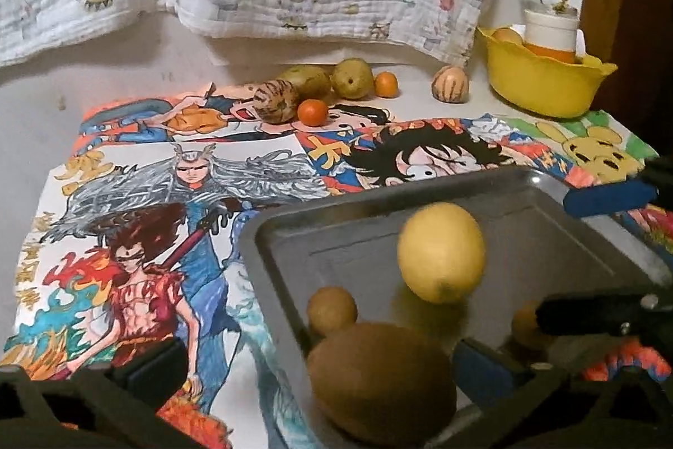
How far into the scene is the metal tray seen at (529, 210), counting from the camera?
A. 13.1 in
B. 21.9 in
A
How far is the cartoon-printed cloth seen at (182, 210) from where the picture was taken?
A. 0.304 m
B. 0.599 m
A
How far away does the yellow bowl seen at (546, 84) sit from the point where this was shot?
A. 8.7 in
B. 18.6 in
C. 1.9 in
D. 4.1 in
B
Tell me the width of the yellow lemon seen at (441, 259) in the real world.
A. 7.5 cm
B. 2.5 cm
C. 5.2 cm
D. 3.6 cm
C
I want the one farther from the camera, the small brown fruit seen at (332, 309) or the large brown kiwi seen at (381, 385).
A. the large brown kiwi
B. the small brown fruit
B
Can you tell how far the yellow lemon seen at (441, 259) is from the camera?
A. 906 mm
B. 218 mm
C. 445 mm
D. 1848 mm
B
